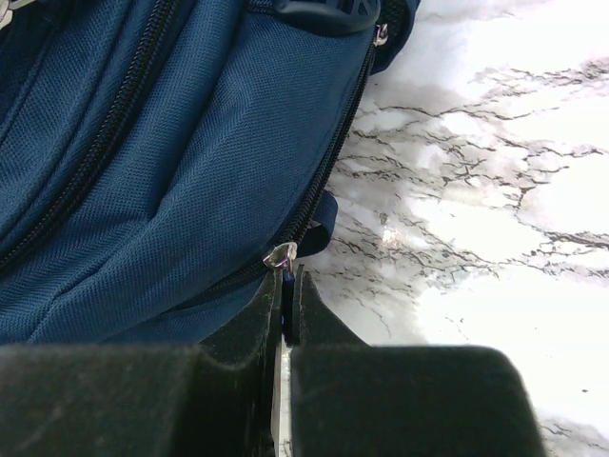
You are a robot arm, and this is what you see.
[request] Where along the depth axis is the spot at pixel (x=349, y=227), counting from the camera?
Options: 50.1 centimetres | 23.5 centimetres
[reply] 23.5 centimetres
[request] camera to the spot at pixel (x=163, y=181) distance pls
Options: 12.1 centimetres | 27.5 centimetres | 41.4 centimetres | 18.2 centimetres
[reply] 12.1 centimetres
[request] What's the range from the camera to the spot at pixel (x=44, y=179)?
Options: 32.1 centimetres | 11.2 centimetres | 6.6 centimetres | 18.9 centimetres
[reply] 11.2 centimetres
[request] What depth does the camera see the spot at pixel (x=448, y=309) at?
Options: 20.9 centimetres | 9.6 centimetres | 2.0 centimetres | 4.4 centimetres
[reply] 20.9 centimetres
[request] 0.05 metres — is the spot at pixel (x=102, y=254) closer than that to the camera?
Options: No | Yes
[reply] No
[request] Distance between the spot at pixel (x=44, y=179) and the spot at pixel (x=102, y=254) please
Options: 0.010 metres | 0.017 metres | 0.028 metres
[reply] 0.028 metres
